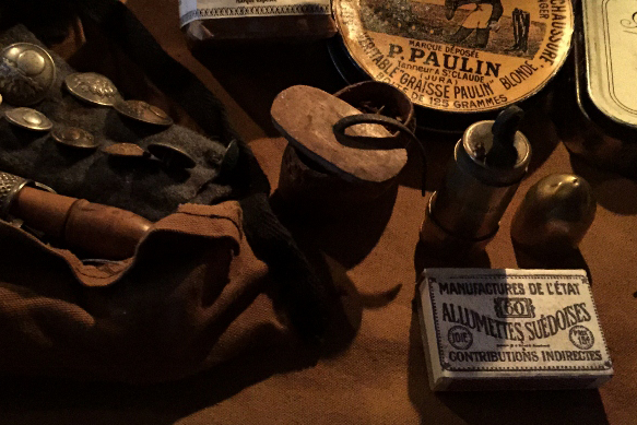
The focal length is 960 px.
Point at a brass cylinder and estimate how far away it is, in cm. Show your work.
Position in the image: (474, 190)
Edge pixels: (444, 246), (515, 131)
Size in pixels = sqrt((515 - 444)^2 + (246 - 131)^2) = 135 px
True size ≈ 4.0 cm
Distance from the camera = focal length * true size / size in pixels = 960 * 4.0 / 135 = 28.4 cm
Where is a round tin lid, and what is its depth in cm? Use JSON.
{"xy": [452, 11], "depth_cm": 34.5}
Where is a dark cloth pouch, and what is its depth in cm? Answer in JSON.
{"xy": [0, 269], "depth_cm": 27.2}
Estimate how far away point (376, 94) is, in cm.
30.3
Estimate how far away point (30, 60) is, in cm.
30.7
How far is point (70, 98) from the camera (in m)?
0.311
